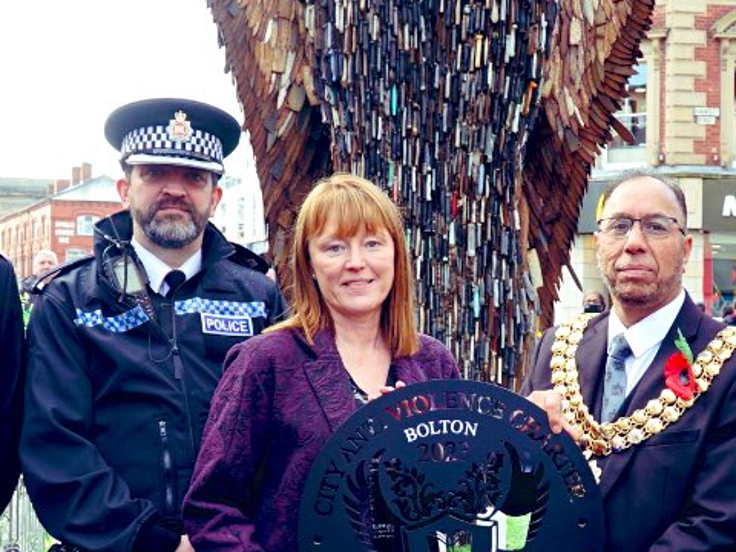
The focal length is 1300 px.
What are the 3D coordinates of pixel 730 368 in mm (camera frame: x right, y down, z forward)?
(688, 175, 2415)

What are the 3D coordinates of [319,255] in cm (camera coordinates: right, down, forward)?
(-9, -4, 243)

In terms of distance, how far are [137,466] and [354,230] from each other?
78cm

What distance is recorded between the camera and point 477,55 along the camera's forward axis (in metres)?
3.00

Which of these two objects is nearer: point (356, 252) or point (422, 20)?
point (356, 252)

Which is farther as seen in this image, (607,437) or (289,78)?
(289,78)

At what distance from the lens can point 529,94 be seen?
3.04m

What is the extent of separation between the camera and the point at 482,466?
2.24m

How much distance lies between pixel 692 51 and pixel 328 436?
20.7m

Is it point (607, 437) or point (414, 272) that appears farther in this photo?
point (414, 272)

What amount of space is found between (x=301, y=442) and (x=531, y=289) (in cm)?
97

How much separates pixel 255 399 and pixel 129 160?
2.83 ft

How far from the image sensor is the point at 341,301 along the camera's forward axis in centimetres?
242

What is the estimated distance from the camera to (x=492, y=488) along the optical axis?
2.24 m

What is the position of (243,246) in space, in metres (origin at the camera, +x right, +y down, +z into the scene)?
(-0.29, -0.07, 3.14)

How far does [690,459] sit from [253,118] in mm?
1362

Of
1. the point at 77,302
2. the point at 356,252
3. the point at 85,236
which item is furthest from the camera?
the point at 85,236

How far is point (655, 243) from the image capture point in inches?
97.2

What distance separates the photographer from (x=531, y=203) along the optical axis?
3.17m

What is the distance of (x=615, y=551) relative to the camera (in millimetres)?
2374

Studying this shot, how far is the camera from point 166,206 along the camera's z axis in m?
2.98

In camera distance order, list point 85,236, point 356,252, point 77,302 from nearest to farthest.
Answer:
point 356,252 → point 77,302 → point 85,236

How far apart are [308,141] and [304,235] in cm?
73
